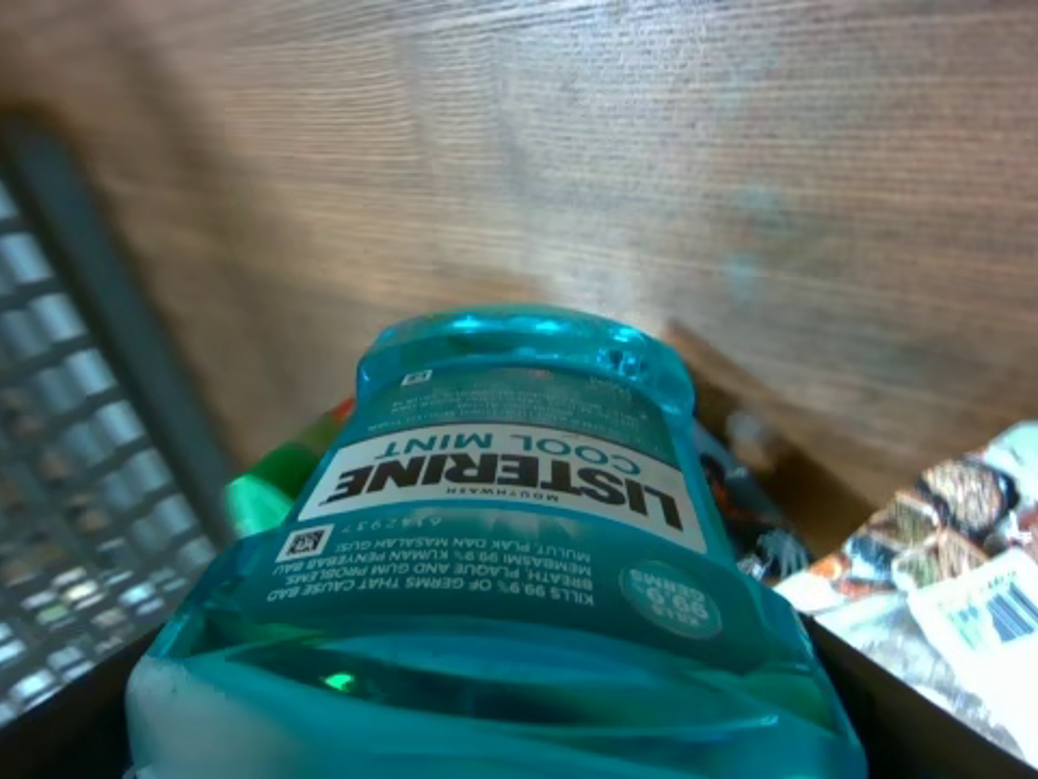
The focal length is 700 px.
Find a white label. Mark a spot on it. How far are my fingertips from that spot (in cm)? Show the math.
Where the fingertips would meet: pixel (493, 645), depth ≈ 9.5 cm
White label: pixel (513, 464), depth ≈ 8.5 cm
Forward = object depth - fingertip depth = 8.5 - 9.5 = -1.0 cm
Right of the fingertips ≈ 0.2 cm
Down from the fingertips ≈ -2.6 cm
Straight-line distance = √(forward² + right² + down²) = √((-1.0)² + 0.2² + (-2.6)²) = 2.8 cm
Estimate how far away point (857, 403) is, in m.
0.19
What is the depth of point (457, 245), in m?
0.25
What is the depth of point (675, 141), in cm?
18.4
